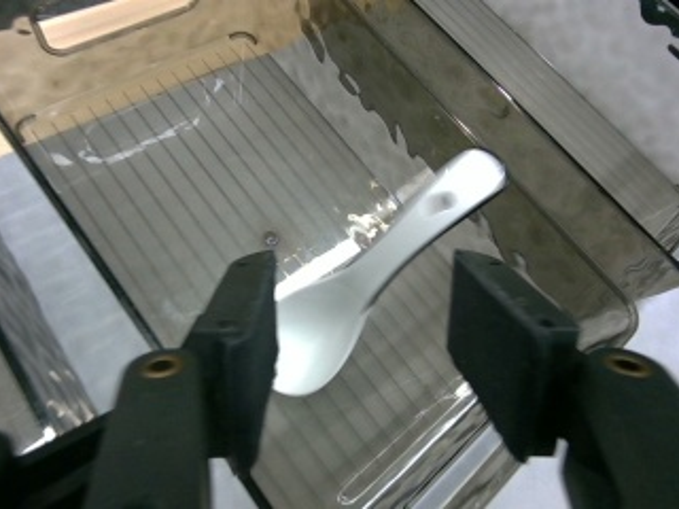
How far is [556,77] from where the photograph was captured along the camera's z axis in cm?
34.4

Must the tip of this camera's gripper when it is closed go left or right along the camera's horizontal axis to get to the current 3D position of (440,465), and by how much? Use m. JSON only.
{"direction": "right", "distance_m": 0.040}

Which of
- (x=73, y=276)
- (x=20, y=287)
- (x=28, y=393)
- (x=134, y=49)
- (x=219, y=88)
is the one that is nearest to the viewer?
(x=28, y=393)

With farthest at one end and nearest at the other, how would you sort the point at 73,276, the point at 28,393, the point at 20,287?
the point at 73,276 → the point at 20,287 → the point at 28,393

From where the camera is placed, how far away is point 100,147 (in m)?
0.23

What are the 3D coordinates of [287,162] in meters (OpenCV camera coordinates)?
(-0.030, -0.052, 0.260)

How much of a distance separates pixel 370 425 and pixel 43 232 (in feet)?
0.59

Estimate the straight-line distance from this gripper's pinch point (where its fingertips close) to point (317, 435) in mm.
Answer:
122

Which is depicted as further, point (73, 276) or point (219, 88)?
point (219, 88)

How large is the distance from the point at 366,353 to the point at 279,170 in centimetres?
11.0

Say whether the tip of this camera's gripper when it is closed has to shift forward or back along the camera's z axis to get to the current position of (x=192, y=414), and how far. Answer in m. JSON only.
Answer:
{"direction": "back", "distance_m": 0.056}

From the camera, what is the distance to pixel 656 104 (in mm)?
307

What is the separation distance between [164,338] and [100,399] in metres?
0.04

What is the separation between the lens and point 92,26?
21.8 centimetres

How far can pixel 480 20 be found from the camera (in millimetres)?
350

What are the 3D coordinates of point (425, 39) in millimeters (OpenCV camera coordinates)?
(42, -107, 229)

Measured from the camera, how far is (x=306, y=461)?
203 millimetres

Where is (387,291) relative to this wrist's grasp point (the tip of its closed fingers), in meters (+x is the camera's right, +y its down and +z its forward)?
(0.018, 0.012, 0.128)

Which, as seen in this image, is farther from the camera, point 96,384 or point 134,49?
point 134,49

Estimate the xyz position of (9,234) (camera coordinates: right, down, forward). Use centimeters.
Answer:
(-15.3, -0.9, 20.8)

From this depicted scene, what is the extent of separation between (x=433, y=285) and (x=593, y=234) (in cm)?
8.0

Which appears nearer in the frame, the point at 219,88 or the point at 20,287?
the point at 20,287

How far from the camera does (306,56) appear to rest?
0.915 ft

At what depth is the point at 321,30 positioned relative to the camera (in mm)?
266

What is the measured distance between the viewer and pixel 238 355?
0.233 ft

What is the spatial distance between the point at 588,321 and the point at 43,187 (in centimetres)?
21.6

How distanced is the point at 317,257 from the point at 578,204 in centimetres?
12.6
